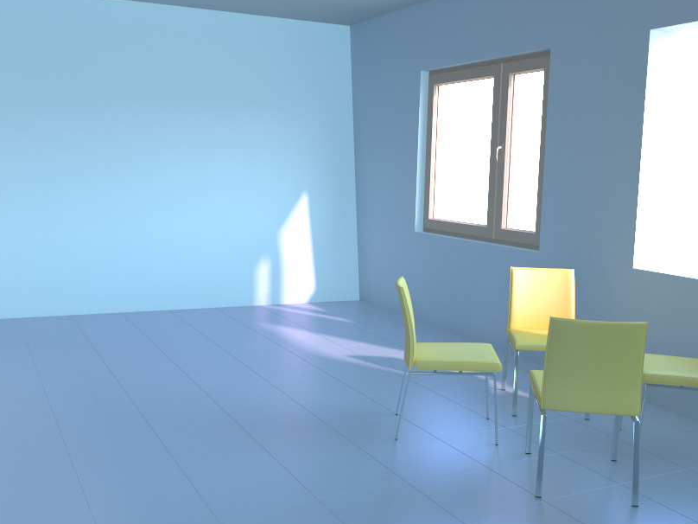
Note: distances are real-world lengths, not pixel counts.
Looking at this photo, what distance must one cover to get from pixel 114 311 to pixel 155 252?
1.89ft

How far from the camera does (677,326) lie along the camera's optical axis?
3955 mm

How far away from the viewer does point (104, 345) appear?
5.09 m

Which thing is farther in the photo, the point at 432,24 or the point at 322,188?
the point at 322,188

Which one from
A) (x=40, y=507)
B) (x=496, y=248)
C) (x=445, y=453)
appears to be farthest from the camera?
(x=496, y=248)

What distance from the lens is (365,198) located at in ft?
22.6

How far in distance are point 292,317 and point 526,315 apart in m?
2.44

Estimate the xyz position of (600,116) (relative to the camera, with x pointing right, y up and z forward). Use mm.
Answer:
(1431, 827, 4370)

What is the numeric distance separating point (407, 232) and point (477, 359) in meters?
2.91

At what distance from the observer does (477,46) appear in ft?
17.6

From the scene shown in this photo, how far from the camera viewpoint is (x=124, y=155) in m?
6.11

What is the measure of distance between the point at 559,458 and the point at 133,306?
3974 mm

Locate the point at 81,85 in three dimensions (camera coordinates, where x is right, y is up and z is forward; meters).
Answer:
(-2.09, 1.38, 5.96)

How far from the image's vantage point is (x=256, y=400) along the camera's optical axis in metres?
4.00

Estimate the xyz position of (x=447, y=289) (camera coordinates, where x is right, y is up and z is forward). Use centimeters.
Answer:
(74, -21, 579)

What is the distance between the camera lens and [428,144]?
19.8 feet

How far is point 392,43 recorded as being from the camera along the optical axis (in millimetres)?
6378

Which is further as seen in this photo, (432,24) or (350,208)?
(350,208)

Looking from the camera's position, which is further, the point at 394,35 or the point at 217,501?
the point at 394,35

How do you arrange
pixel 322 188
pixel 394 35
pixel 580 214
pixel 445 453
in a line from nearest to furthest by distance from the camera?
pixel 445 453
pixel 580 214
pixel 394 35
pixel 322 188

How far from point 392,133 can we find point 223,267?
1.82m

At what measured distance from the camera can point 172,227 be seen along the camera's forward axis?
6.28 meters

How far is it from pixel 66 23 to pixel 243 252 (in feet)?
7.48
